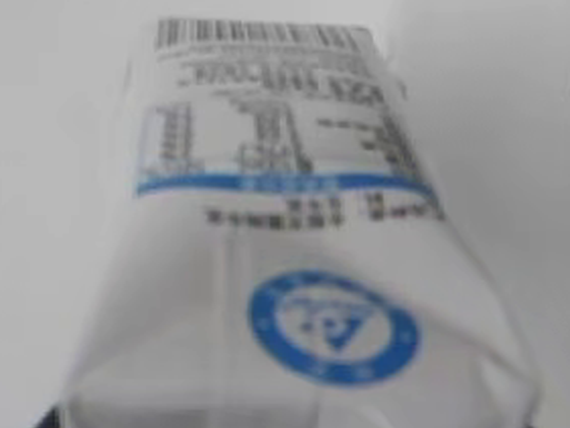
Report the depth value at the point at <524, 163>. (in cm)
Close to 28.3 cm.
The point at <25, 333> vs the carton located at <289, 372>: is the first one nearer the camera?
No
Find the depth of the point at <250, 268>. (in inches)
Around 3.2 in.
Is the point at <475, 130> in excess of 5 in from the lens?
Yes
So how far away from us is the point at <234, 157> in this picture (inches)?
About 3.8 in from the camera.
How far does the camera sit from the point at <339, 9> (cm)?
About 28.6 cm.
